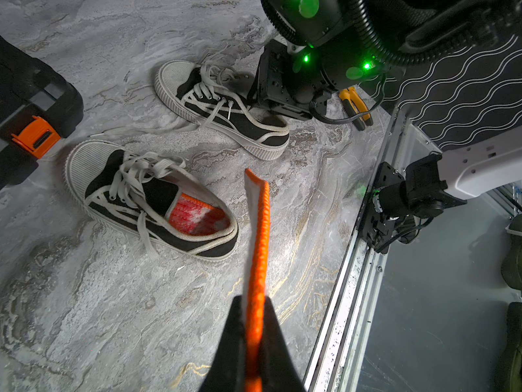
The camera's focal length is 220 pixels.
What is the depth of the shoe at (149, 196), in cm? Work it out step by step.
Physical span ≈ 23.2 cm
Opposite edges: (75, 147), (232, 250)
Apparent span = √((232 - 75)² + (250 - 147)²) = 188 px
Distance from the camera = focal length · physical span / apparent span = 220 · 23.2 / 188 = 27.1 cm
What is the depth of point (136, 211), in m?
0.26
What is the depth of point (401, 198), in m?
0.42
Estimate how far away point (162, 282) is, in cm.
29.8
